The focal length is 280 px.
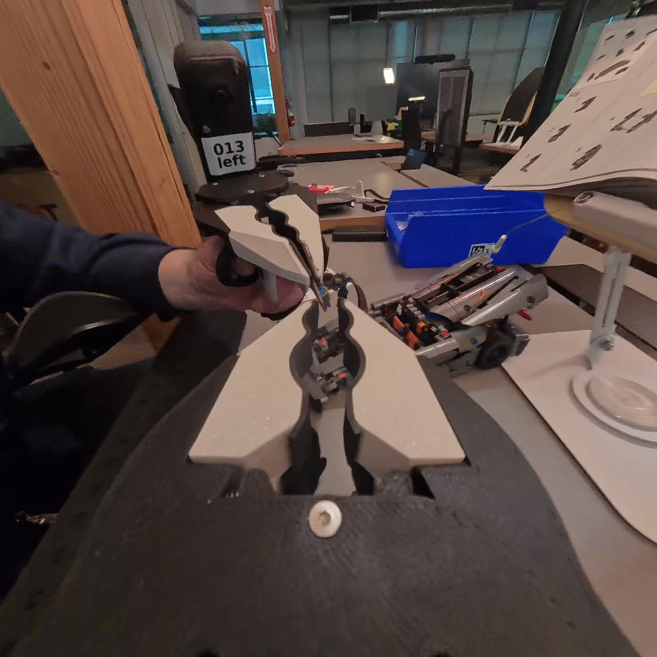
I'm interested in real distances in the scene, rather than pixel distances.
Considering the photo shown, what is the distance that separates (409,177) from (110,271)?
44.80 inches

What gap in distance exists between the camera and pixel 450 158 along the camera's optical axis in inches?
187.99

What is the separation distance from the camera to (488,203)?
2.095ft

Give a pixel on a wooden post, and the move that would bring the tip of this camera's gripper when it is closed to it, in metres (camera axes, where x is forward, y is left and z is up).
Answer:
[89, 124], offset (0.335, 0.424, 0.345)

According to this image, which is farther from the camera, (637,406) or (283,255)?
(637,406)

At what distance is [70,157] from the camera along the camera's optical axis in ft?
1.690

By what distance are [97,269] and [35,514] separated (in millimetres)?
278

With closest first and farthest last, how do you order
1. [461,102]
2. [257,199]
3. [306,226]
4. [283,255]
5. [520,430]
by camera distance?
[283,255], [306,226], [257,199], [520,430], [461,102]

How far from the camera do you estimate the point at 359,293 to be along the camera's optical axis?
0.340 meters

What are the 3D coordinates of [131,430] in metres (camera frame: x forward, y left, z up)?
(0.262, 0.187, -0.097)

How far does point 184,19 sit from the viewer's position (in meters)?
4.104

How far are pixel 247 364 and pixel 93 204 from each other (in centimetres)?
70.8

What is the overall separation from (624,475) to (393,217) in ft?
1.855

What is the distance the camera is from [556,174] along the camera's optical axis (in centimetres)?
27.9

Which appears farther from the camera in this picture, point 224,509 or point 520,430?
point 520,430

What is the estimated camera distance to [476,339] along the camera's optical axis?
0.296m

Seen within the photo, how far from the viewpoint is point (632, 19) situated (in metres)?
0.288

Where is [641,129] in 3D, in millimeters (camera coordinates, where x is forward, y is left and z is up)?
(225, -255, 162)
